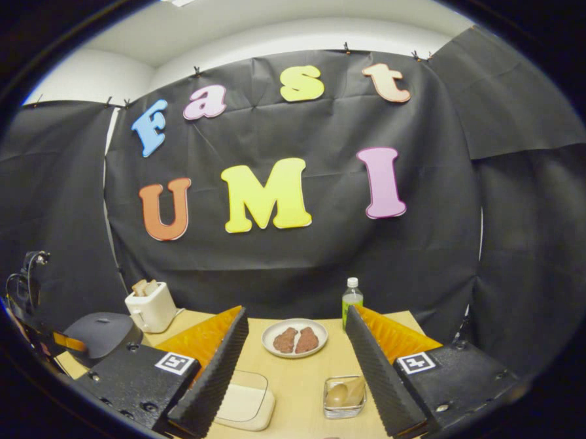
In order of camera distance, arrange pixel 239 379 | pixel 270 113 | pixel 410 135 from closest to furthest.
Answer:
pixel 239 379
pixel 410 135
pixel 270 113

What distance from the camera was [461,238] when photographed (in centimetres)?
67.4

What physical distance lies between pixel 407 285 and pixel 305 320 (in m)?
0.46

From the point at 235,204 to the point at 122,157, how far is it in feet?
2.69

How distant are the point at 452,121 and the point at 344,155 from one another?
0.63 m

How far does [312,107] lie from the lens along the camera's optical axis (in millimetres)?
795

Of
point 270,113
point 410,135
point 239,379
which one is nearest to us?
point 239,379

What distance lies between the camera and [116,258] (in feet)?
2.79

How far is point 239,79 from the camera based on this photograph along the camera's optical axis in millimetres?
817

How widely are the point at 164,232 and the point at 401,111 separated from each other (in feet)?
4.16

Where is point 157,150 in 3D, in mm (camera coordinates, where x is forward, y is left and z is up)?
(841, 683, 405)

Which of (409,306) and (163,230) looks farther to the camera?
(163,230)

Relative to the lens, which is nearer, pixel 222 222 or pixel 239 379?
pixel 239 379

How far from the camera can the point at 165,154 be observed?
0.84 meters

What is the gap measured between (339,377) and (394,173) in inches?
31.99

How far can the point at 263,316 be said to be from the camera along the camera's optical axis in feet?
2.74

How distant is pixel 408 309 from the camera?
737 millimetres

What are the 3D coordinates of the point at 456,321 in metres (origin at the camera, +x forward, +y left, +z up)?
(0.650, -0.788, -0.544)

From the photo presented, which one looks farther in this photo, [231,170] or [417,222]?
[231,170]

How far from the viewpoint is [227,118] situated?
83.3 cm

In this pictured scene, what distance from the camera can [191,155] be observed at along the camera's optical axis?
83.8cm

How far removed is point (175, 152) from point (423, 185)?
3.669ft

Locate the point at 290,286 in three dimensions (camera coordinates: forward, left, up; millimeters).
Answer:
(818, 12, -311)
